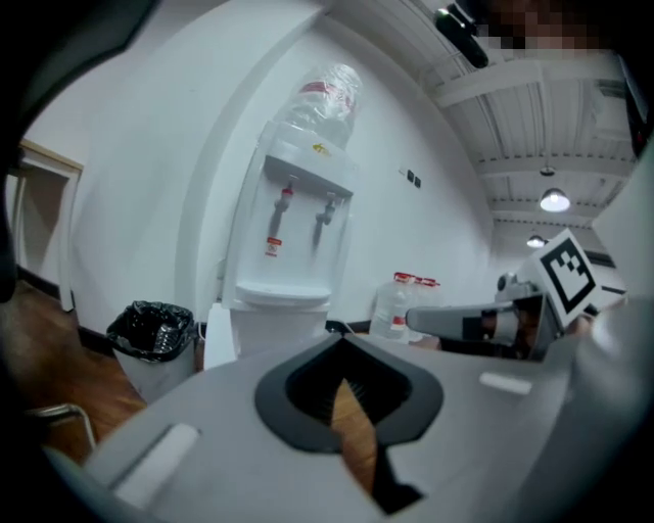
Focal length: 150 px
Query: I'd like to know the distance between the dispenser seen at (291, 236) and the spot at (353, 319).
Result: They're about 83.5 cm apart.
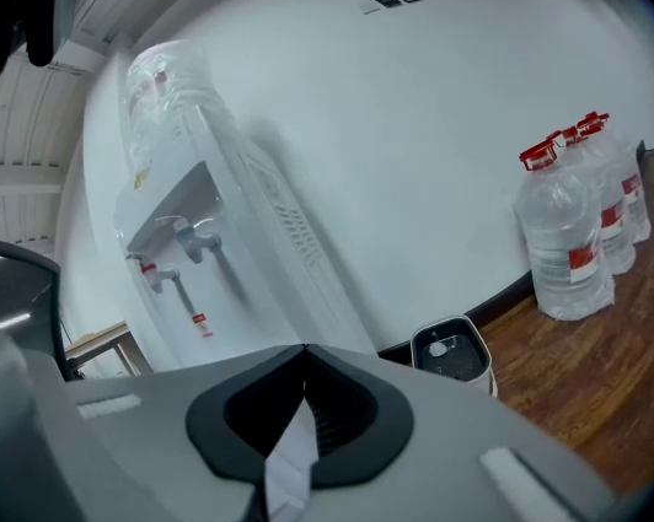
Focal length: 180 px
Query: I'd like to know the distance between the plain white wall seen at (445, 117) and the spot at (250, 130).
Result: They're about 67.0 cm apart.
